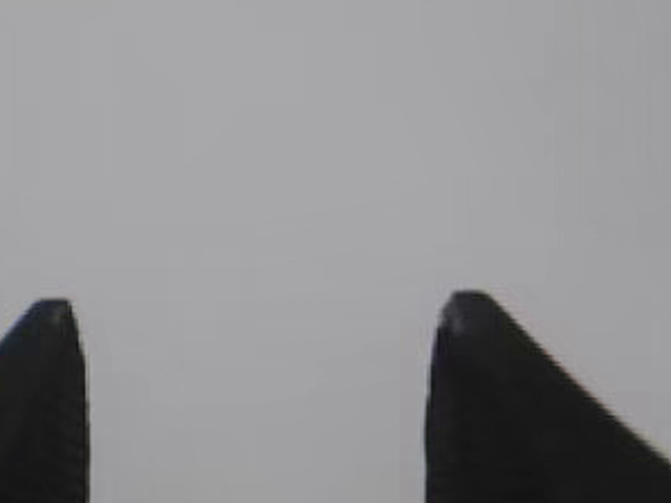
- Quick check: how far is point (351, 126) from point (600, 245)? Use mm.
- 97 mm
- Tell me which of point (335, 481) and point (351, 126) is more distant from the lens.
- point (351, 126)
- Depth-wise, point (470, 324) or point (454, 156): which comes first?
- point (470, 324)
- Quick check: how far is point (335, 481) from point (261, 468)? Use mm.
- 23 mm
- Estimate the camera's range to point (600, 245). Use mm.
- 379 mm
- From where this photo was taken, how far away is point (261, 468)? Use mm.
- 346 mm
